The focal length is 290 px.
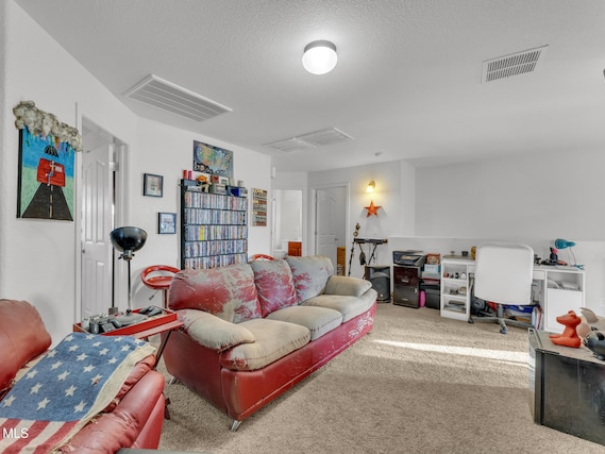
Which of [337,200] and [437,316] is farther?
[337,200]

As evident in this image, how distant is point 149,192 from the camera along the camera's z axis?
123 inches

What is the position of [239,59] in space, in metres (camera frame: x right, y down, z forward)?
(-0.45, -1.19, 2.02)

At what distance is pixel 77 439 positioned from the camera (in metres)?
0.92

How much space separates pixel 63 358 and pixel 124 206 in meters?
2.06

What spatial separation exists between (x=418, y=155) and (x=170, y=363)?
436cm

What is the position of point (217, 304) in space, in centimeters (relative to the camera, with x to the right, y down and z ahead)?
(-67, 61, 223)

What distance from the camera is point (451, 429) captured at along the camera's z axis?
177 cm

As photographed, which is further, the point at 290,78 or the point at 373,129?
the point at 373,129

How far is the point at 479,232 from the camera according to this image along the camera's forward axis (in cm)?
490

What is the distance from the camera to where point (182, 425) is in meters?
1.72

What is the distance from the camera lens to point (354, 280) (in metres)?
3.39

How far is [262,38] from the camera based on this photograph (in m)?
1.80

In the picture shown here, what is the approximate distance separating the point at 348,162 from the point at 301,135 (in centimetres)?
176

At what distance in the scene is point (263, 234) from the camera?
4733 millimetres

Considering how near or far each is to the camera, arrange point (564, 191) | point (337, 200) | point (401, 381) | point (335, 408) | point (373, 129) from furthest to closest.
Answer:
1. point (337, 200)
2. point (564, 191)
3. point (373, 129)
4. point (401, 381)
5. point (335, 408)

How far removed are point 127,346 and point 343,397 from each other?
4.94 feet

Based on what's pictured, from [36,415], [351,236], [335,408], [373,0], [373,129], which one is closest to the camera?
[36,415]

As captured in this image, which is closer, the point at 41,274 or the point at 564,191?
the point at 41,274

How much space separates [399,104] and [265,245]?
2929 mm

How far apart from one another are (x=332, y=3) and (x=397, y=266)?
3851 mm

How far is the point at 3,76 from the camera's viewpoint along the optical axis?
1461mm

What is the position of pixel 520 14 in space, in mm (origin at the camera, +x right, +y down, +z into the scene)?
(1181, -1154, 1596)
